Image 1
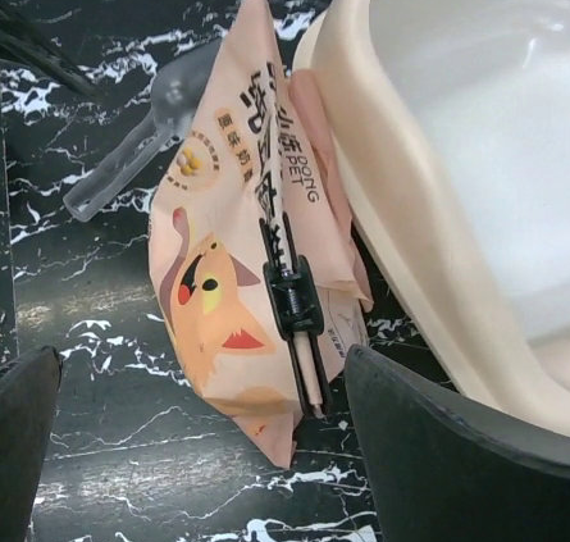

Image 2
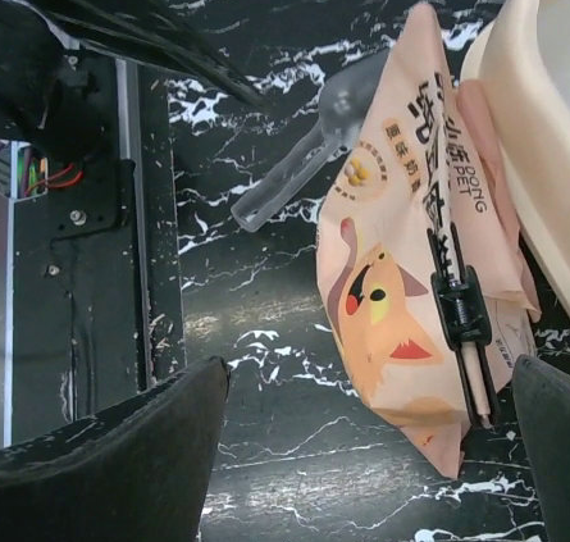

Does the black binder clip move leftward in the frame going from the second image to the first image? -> yes
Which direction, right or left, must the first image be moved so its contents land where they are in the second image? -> right
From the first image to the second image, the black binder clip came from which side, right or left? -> left
